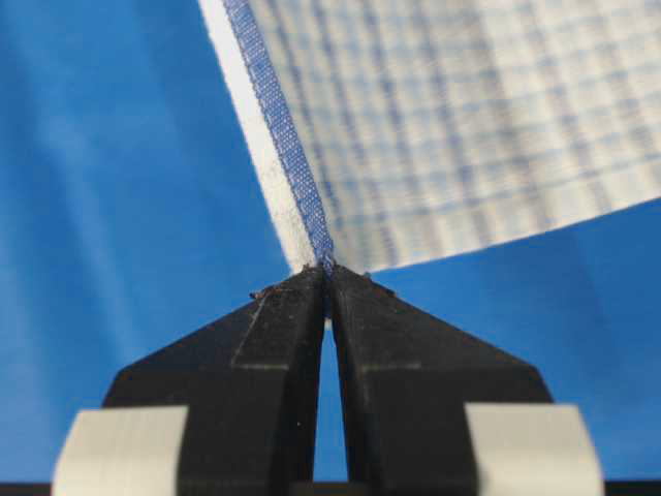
distance from the surface at (48, 199) to the surface at (60, 266) = 30 mm.
estimated depth of the surface at (77, 225) = 291 mm.
the surface at (597, 376) distance from lens = 275 mm.
viewer distance to the surface at (16, 367) = 285 mm.
the surface at (49, 19) depth estimate = 302 mm.
depth of the surface at (48, 199) = 292 mm.
